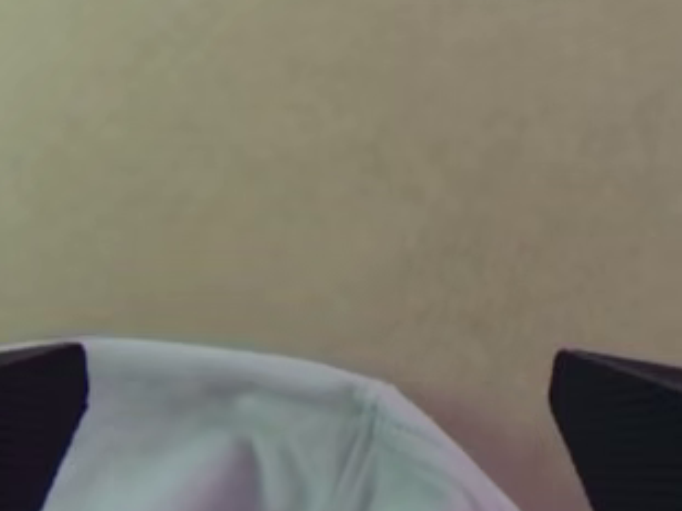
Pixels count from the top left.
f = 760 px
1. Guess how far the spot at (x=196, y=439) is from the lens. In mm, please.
209 mm
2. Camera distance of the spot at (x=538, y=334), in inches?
8.7 in
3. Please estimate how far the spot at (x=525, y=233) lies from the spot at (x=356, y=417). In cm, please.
7.7 cm
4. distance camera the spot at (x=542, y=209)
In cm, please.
23.2 cm
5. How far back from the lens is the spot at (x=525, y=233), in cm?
23.0 cm
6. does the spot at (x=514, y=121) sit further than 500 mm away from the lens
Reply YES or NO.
NO
